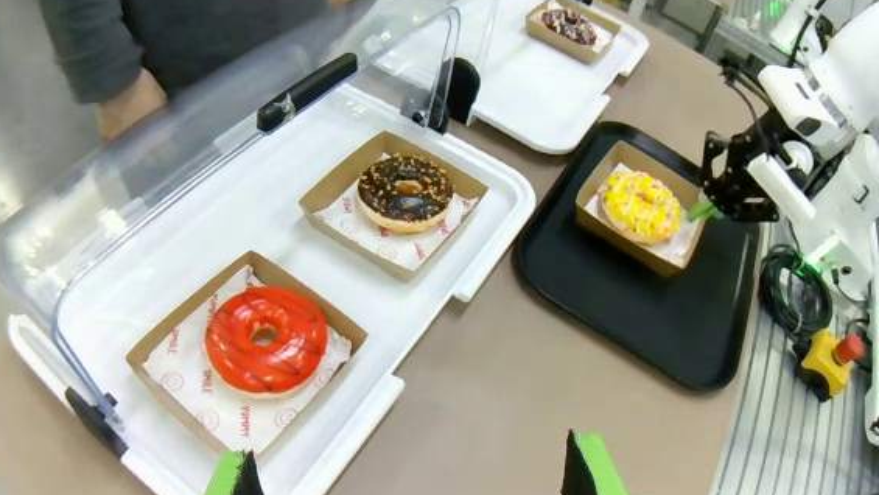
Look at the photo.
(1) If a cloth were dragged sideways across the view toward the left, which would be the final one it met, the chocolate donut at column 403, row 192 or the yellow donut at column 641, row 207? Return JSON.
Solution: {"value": "the chocolate donut"}
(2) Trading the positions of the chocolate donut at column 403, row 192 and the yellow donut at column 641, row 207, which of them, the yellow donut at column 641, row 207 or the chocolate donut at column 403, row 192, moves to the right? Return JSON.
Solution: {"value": "the chocolate donut"}
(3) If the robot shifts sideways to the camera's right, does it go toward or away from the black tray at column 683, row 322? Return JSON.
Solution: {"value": "toward"}
